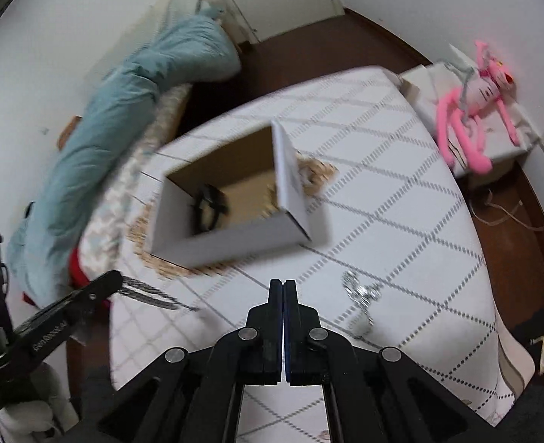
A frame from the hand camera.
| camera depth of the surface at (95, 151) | 45.5 cm. |
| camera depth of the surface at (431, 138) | 22.7 cm. |
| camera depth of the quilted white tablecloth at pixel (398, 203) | 21.8 cm. |
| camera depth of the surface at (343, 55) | 112.2 cm. |
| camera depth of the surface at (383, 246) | 20.9 cm. |
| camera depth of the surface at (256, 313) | 9.3 cm. |
